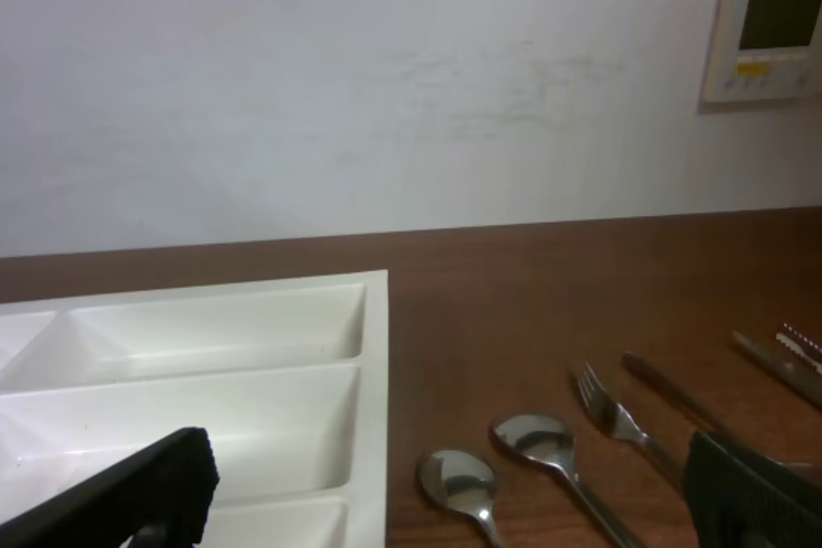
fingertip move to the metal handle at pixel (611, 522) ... right by 90mm / down by 161mm / forward by 113mm
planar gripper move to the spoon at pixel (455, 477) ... right by 7mm / down by 162mm
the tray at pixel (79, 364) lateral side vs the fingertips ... left
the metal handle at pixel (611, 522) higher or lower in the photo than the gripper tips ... lower
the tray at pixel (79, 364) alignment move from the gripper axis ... left by 293mm / down by 159mm
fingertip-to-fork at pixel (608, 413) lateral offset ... right by 109mm
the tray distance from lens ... 392mm
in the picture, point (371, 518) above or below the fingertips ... below
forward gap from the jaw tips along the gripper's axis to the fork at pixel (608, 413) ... 191mm
